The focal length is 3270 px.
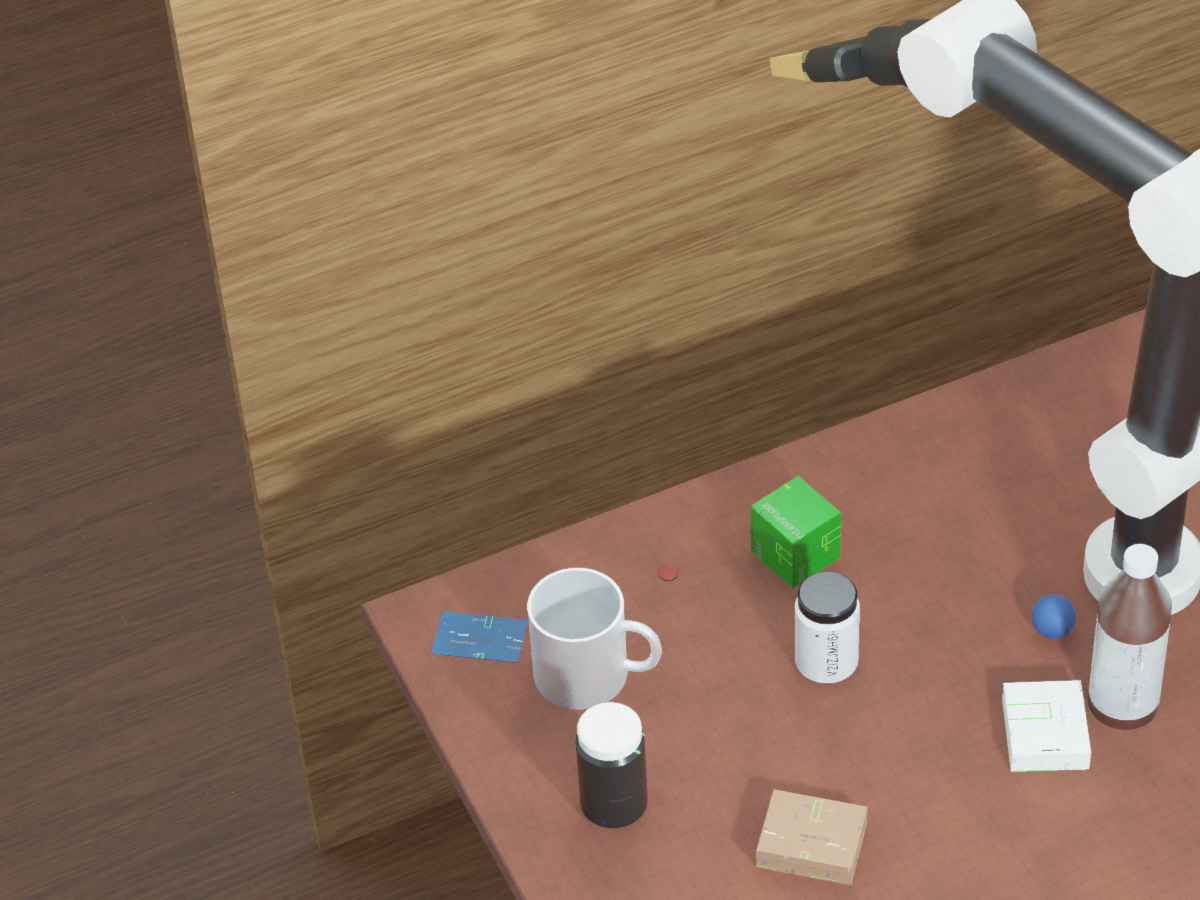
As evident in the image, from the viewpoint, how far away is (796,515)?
10.483 feet

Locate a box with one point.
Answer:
(811, 837)

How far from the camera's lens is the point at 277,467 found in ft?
11.512

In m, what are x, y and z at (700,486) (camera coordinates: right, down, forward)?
(0.102, 0.037, 3.320)

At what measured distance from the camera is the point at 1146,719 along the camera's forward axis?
121.43 inches

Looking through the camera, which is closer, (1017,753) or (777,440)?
(1017,753)

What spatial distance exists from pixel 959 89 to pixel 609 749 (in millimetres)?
681

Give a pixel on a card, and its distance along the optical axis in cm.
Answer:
(479,637), 319.6 cm

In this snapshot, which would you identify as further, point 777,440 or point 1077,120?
point 777,440

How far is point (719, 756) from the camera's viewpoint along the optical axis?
308.6 cm

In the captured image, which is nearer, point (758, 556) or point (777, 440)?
point (758, 556)

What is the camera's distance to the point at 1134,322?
345.2cm

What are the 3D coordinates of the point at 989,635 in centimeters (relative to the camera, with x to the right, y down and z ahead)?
(37.8, 18.0, 317.2)

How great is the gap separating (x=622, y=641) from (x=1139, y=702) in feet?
1.602

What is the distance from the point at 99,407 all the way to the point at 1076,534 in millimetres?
1738

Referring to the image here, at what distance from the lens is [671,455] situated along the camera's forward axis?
12.416 ft

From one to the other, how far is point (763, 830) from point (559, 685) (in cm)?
25.5

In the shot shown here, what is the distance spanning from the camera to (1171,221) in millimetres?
2798

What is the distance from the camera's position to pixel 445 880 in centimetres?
396.9
